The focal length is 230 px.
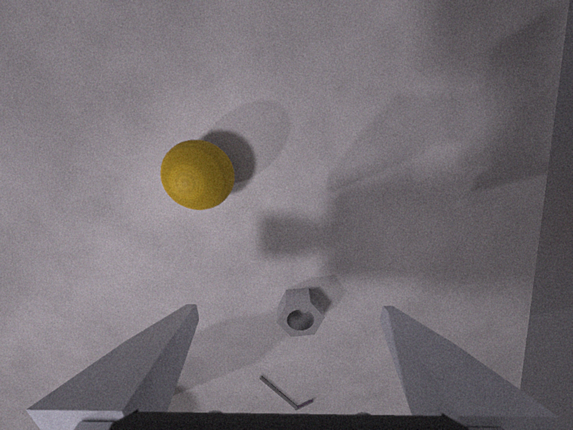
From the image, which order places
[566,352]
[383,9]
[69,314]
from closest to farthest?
[383,9] → [69,314] → [566,352]

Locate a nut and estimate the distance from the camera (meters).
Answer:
(300, 320), 0.187 meters

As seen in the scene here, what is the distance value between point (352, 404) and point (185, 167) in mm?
279

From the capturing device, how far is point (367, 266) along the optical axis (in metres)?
0.176

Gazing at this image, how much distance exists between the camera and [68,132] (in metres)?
0.143

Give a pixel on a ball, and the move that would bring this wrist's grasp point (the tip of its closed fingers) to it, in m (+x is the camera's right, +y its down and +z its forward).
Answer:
(197,174), offset (-0.045, -0.067, 0.003)

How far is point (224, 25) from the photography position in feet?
0.403

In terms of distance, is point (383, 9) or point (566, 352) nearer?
point (383, 9)

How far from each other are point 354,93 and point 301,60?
0.036 m

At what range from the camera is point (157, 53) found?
12.8cm

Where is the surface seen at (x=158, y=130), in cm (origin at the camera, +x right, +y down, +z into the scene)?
(-8.0, -5.3, 14.2)

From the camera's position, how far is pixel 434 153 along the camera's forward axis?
146 millimetres

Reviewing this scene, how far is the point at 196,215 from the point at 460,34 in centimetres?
19.1

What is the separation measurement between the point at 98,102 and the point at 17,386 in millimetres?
300

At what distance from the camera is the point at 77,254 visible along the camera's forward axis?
0.174 meters

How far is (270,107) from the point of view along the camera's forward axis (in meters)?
0.137

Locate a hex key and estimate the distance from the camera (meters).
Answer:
(284, 396), 0.228 meters

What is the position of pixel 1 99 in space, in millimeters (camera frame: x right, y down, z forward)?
(-171, -69, 136)

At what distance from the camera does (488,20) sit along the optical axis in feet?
0.400

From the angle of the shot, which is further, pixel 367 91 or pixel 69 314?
pixel 69 314
